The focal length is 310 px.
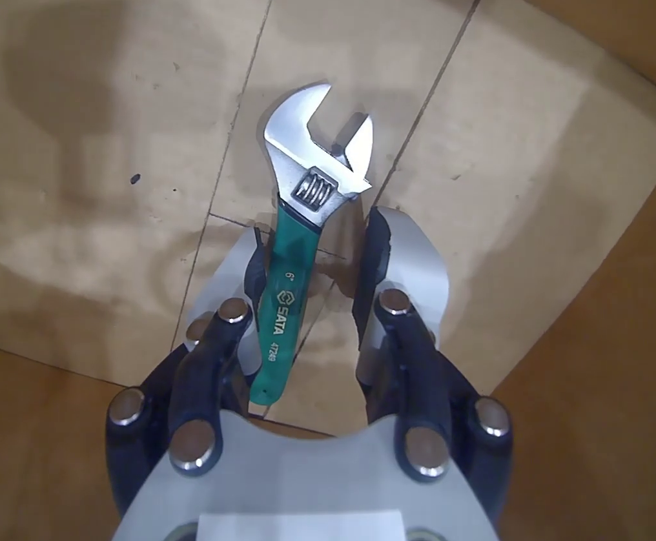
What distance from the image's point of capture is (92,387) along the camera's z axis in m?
0.160

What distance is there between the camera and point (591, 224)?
0.421 ft

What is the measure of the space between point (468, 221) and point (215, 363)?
0.347ft

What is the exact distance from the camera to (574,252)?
135 mm

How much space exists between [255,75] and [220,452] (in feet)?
0.347

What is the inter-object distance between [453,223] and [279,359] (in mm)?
100

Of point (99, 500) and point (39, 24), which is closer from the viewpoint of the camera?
point (39, 24)

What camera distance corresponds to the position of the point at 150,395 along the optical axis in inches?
2.93

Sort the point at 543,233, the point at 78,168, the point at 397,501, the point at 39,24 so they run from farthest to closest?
the point at 543,233, the point at 78,168, the point at 39,24, the point at 397,501

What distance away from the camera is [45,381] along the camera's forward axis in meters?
0.151

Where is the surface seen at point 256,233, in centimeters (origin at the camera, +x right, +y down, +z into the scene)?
(-2.8, -1.4, 11.7)

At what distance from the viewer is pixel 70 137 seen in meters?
0.102

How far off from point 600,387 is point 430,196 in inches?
4.26

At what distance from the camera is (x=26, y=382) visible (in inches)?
5.75

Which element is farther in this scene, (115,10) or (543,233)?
(543,233)

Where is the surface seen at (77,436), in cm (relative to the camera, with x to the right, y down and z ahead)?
(-11.8, 7.9, 14.3)

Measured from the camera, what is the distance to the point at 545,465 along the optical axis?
14.3 centimetres

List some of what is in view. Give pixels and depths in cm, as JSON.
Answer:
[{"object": "wrench", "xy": [289, 280], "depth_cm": 13.1}]
